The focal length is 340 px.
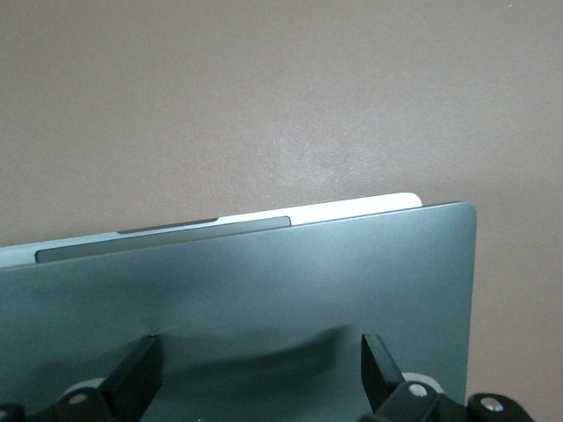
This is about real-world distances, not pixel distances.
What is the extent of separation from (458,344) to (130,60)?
0.774 ft

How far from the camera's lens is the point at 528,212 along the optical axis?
23.7 centimetres

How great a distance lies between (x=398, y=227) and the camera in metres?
0.164

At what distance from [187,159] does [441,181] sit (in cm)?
16.2

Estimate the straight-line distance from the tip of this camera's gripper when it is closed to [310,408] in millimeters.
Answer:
43

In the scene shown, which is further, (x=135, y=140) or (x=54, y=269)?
(x=135, y=140)

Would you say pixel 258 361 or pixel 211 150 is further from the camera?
pixel 211 150

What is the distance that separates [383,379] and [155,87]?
0.183 m

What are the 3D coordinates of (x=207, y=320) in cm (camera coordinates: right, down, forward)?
(-3.5, 4.8, 15.4)

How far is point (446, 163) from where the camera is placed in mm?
225

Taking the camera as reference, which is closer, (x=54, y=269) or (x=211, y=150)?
(x=54, y=269)

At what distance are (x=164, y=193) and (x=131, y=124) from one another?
42 millimetres

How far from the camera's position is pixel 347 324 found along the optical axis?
167 millimetres

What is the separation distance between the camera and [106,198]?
18.7 cm

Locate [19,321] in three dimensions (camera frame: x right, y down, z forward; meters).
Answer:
(-0.110, 0.044, 0.141)

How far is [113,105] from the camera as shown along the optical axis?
0.614 feet

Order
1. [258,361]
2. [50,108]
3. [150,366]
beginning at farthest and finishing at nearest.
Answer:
1. [50,108]
2. [258,361]
3. [150,366]

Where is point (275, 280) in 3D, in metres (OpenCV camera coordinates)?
(-0.004, 0.030, 0.157)

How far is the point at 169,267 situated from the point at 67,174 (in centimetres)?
8.9

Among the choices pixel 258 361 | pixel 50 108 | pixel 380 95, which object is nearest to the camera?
pixel 258 361

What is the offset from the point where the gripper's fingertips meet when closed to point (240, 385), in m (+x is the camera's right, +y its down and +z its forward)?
(-0.010, 0.019, -0.003)

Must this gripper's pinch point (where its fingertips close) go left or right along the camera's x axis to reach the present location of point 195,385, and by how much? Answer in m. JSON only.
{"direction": "left", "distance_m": 0.031}

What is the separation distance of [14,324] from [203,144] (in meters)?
0.122

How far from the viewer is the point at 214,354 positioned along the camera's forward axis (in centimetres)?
15.7

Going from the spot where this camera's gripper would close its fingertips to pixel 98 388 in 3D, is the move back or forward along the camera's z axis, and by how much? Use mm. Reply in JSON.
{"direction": "back", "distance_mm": 51}

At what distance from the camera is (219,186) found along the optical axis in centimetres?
19.8

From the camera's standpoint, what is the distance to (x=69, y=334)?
145 millimetres
